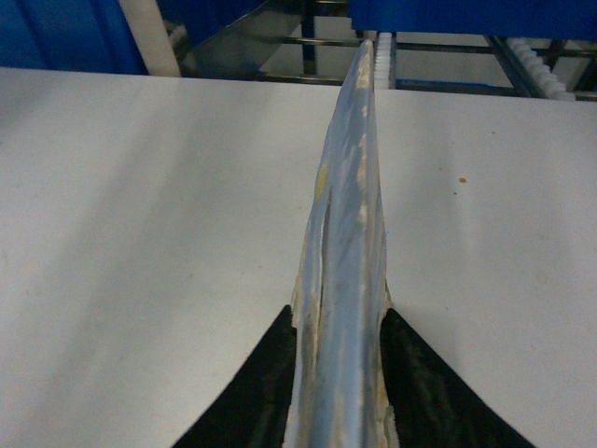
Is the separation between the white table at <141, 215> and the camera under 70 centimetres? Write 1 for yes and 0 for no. 1
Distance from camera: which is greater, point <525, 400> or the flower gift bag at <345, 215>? Comparing point <525, 400> with the flower gift bag at <345, 215>, the object at greater depth is point <525, 400>.
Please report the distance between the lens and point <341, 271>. In camera coordinates, point <341, 271> has a depth of 8.9 centimetres.
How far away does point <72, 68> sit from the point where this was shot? Point <72, 68> appears at a camera distance of 47.6 centimetres.
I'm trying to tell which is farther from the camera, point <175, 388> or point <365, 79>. Of the two, point <175, 388> and point <365, 79>, the farther is point <175, 388>.
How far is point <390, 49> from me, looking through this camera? The depth of point <390, 49> is 61.7 centimetres.
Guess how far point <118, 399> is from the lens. In this image, the depth of point <118, 399> is roughly 19.8 centimetres.
